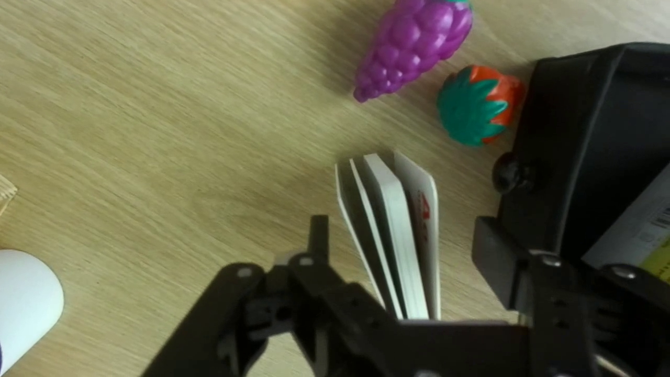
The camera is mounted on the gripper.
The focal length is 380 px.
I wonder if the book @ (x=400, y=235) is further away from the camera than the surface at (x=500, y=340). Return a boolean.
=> true
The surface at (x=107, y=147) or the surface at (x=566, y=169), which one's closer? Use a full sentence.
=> From the camera's viewpoint, the closer of the surface at (x=566, y=169) and the surface at (x=107, y=147) is the surface at (x=566, y=169).
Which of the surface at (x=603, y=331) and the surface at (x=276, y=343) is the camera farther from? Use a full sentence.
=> Of the surface at (x=603, y=331) and the surface at (x=276, y=343), the more distant from the viewpoint is the surface at (x=276, y=343).
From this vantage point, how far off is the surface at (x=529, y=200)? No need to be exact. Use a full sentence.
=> From the look of it, the surface at (x=529, y=200) is 22 cm from the camera.
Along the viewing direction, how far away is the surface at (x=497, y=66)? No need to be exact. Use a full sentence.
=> From the lens, the surface at (x=497, y=66) is about 24 cm away.
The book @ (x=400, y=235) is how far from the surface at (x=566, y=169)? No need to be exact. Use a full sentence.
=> The real-world distance between the surface at (x=566, y=169) and the book @ (x=400, y=235) is approximately 10 cm.
